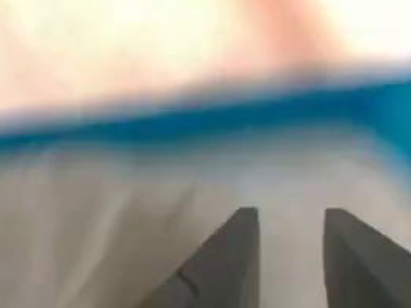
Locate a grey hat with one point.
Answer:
[49, 235]

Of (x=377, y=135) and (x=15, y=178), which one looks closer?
(x=15, y=178)

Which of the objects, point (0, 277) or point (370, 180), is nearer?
point (0, 277)

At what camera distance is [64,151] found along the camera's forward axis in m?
0.234

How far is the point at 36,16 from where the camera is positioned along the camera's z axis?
23.8 centimetres

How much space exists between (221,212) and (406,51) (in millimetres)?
140

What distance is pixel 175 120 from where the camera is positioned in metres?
0.245

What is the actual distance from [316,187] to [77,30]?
0.138m

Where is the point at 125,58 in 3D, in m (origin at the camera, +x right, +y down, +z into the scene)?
(-0.037, -0.045, 0.244)

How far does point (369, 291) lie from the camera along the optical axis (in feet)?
0.253

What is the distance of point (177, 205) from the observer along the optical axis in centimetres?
24.0

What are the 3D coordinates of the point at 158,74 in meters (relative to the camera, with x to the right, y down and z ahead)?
(-0.022, -0.038, 0.246)

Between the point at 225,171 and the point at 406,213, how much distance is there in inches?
4.00

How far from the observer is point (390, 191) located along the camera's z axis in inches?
10.32

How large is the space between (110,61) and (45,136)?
45mm

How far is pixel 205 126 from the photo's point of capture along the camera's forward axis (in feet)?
0.813

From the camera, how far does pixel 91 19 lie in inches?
9.53
